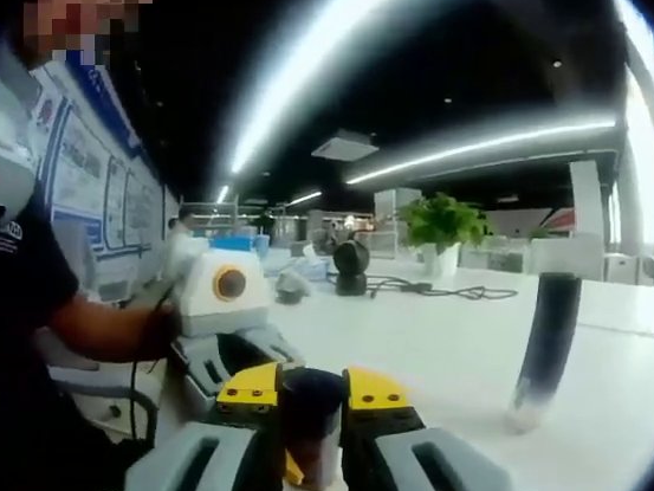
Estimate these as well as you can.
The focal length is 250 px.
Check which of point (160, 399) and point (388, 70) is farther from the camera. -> Point (388, 70)
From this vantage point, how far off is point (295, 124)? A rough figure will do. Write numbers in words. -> Three hundred thirty-nine centimetres
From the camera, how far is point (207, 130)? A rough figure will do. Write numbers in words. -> Three hundred twenty-nine centimetres
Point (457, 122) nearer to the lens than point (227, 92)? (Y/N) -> N
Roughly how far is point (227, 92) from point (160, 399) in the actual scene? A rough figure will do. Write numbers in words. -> Three hundred nineteen centimetres
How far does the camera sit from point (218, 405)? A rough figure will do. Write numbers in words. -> Seven centimetres
